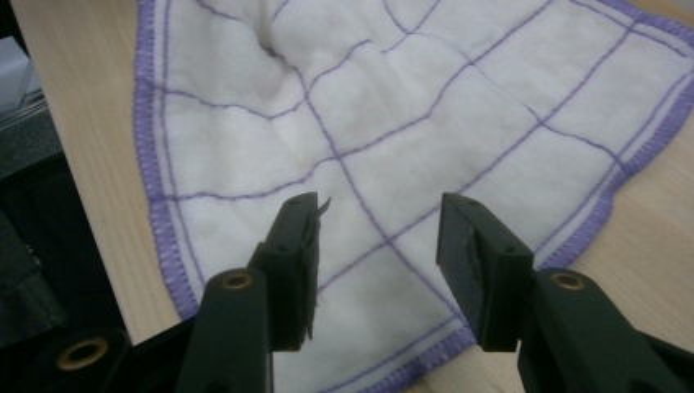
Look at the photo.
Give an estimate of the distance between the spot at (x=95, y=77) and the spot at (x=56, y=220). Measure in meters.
roughly 0.108 m
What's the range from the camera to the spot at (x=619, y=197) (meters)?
roughly 0.146 m
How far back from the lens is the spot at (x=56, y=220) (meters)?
roughly 0.238 m
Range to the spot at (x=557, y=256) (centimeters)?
roughly 13.5 cm
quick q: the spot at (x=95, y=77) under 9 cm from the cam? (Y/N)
N
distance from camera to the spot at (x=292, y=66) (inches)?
roughly 7.6 in
